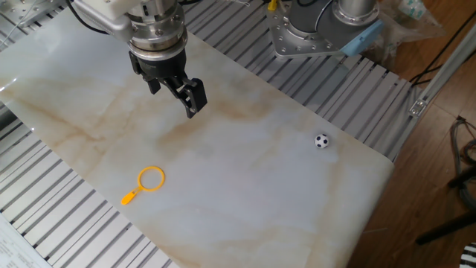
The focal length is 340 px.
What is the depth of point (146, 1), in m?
0.418
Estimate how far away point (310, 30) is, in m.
0.984
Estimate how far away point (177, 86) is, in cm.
56.5
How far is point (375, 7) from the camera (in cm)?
79.5
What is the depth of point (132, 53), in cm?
57.5
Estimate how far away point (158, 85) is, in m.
0.654
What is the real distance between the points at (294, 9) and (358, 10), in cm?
21.2
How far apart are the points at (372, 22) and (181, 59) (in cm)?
53.8
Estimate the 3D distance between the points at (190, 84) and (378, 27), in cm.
56.0
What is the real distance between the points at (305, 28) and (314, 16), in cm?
6.8
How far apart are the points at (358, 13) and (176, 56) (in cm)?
50.3
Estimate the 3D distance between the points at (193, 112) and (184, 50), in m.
0.122
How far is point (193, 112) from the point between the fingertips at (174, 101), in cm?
6.1
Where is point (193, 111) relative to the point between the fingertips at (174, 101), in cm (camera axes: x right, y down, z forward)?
4.1, 2.1, -4.2
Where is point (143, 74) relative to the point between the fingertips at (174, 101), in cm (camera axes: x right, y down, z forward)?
-5.1, -4.7, -2.5
